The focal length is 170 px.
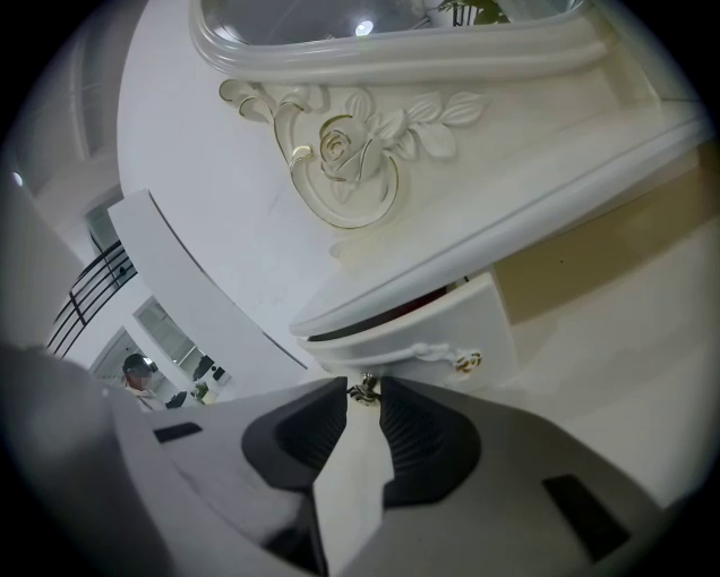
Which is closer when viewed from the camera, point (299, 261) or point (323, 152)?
point (323, 152)

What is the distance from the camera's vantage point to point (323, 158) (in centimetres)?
14.8

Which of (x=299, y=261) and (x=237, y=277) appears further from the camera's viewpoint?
(x=237, y=277)

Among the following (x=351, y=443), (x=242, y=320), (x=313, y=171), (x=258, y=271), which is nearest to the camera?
(x=351, y=443)

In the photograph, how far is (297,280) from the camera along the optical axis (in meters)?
0.386

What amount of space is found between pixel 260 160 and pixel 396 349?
334 millimetres

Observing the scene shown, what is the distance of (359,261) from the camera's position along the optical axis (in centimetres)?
23.6

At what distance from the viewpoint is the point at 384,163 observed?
145mm

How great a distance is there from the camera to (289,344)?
722mm

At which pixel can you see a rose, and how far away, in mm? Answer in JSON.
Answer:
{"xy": [337, 151], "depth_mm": 138}

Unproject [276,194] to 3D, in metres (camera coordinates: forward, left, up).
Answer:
(0.256, 0.142, 0.161)

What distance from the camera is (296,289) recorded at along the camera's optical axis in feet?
1.349

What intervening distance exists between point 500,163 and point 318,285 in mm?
349

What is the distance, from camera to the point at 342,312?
0.092 meters

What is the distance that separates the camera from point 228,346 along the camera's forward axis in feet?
2.090

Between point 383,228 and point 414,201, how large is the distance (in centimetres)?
4.7

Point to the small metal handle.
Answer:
(363,389)

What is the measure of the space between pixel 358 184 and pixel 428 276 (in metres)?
0.150

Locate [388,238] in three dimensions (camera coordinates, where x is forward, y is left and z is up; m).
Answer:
(0.193, -0.033, 0.058)
